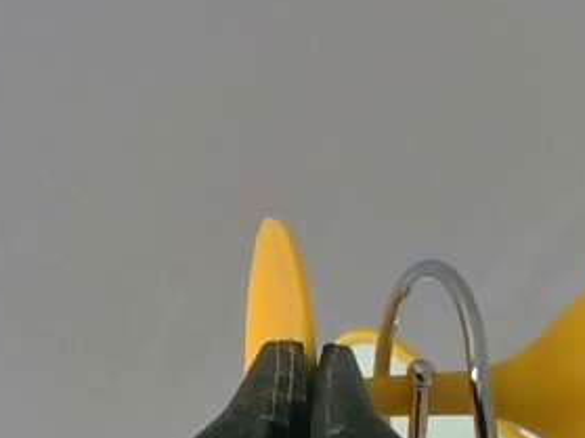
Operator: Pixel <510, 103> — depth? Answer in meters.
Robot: About 0.415 meters
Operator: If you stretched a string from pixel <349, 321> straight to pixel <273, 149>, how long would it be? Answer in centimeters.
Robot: About 15.7 centimeters
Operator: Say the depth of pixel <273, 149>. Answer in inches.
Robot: About 16.6 inches
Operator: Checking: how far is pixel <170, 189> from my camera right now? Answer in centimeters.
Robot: About 43.5 centimeters
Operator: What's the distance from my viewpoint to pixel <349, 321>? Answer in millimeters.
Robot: About 533 millimeters
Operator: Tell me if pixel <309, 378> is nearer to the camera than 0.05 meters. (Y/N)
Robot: N
